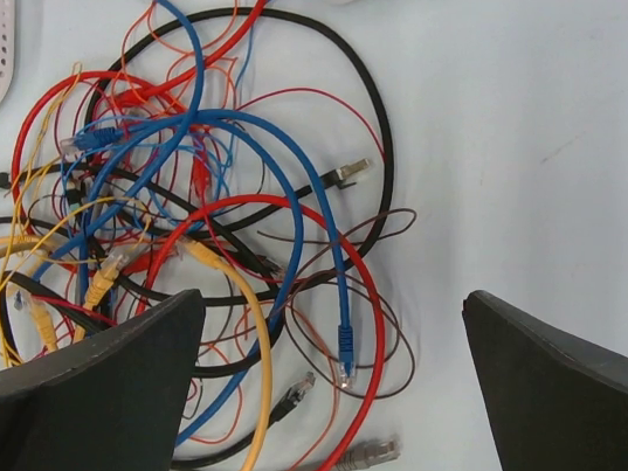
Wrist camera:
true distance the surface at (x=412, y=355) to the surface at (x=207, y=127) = 22.5 cm.
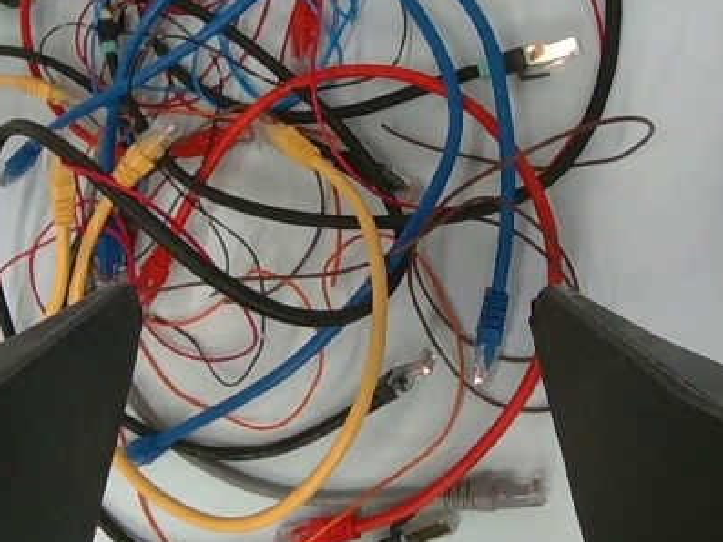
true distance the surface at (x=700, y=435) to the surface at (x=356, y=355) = 25.9 cm.
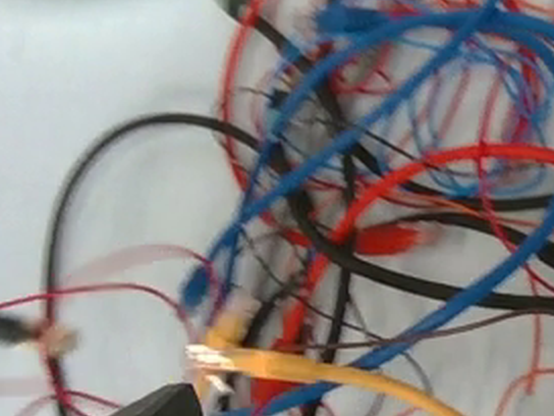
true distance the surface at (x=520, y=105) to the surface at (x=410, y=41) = 6.6 cm.
